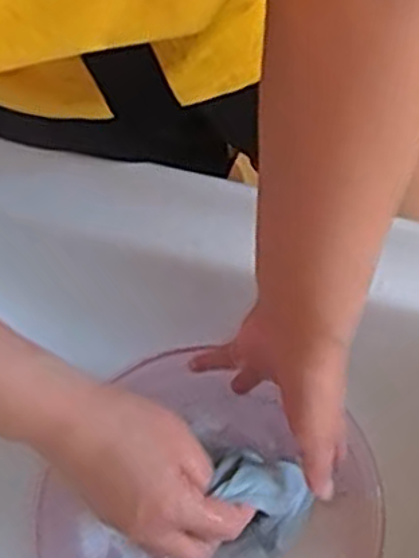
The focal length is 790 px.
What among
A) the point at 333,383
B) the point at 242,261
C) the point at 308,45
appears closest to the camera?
the point at 308,45

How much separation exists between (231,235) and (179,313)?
6.9 cm

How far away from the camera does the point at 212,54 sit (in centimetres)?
43.9

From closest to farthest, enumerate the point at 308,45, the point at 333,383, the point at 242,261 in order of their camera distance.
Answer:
the point at 308,45, the point at 333,383, the point at 242,261

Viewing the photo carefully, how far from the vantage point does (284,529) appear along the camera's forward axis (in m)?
0.56

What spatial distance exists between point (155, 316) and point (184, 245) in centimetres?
5.6

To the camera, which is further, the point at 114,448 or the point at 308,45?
the point at 114,448

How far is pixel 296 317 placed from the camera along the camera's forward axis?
0.41 m

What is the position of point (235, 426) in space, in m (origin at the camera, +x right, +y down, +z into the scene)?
(0.021, 0.114, 0.611)

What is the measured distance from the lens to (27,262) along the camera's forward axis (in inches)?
23.33

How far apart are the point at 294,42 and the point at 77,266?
311 mm

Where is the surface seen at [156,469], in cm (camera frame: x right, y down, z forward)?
(-2.8, 10.3, 43.3)

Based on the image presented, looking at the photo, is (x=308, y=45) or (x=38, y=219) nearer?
(x=308, y=45)

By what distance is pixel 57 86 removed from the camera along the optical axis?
0.45 meters

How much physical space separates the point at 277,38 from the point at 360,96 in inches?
1.89

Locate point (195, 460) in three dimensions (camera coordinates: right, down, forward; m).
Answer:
(-0.007, 0.104, 0.457)

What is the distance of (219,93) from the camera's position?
470 mm

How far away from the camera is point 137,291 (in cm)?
59.3

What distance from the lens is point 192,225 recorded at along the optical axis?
0.58m

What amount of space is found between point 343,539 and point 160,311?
0.711ft

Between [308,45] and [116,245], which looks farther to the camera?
[116,245]

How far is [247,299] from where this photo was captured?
57.5 cm

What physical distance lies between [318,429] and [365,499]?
16.0 cm
